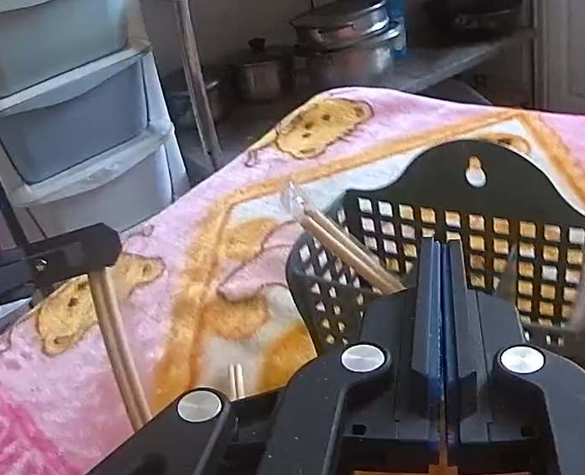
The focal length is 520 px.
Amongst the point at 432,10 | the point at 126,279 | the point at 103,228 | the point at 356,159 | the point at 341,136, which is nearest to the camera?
the point at 103,228

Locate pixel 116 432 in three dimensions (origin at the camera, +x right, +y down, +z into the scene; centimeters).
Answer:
(-13.9, 14.9, 35.8)

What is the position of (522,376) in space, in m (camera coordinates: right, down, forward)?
(0.034, 0.023, 0.073)

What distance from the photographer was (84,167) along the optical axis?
87.1 cm

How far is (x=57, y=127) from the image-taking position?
812 mm

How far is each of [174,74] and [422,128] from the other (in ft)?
2.571

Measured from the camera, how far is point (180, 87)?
117.4 cm

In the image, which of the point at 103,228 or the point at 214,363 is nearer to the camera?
the point at 103,228

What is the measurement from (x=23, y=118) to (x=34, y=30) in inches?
5.74

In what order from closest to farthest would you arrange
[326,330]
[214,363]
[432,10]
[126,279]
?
[326,330] → [214,363] → [126,279] → [432,10]

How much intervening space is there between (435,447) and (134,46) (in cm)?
90.0

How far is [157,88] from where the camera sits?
0.933m

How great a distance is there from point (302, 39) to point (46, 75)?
58.9 cm

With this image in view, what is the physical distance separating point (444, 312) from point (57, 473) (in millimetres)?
358

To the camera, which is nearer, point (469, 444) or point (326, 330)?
point (469, 444)

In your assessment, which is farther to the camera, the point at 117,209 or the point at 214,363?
the point at 117,209

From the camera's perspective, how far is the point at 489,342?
0.087 meters

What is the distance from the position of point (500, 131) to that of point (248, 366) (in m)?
0.431

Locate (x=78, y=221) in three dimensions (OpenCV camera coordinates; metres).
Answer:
(-0.396, -0.010, 0.898)

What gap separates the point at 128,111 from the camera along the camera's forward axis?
2.917 feet

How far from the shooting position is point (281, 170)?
2.102 ft

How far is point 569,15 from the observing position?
134.8 centimetres

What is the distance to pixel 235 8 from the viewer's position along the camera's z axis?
125.6 cm
